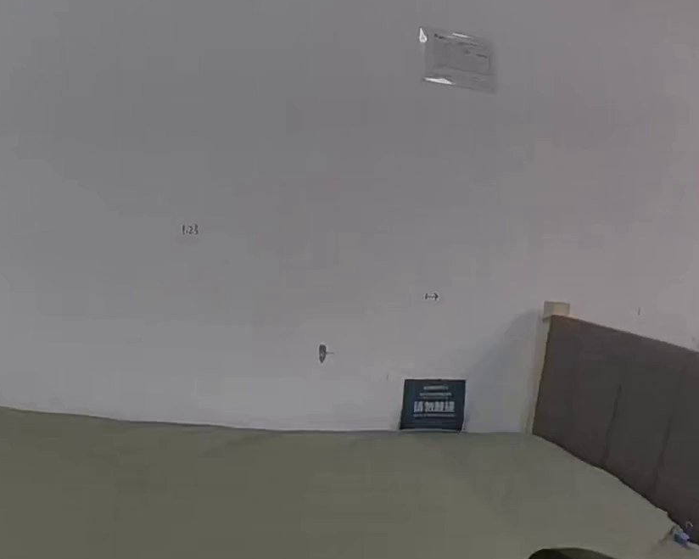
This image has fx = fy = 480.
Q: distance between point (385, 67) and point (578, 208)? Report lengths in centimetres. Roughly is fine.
66 centimetres.
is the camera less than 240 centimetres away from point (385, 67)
Yes.
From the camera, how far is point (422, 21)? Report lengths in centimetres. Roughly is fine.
119 centimetres.
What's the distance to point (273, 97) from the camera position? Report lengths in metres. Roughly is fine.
1.11 metres.
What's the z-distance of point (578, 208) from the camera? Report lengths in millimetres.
1307 millimetres.
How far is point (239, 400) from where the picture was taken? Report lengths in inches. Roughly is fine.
44 inches.
